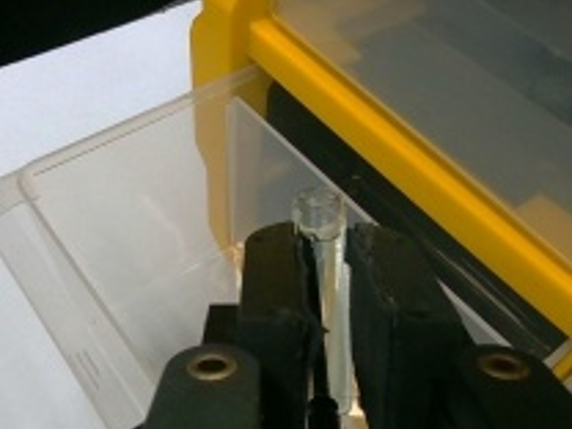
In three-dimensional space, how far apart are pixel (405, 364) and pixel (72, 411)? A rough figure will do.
About 18 centimetres
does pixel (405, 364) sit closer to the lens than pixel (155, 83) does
Yes
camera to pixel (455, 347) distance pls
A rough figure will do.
About 8 centimetres
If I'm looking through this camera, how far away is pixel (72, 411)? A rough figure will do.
About 22 centimetres
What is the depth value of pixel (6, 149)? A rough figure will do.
About 30 centimetres
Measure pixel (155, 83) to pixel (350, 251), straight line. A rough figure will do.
About 27 centimetres
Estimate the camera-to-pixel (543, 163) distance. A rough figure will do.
About 12 centimetres
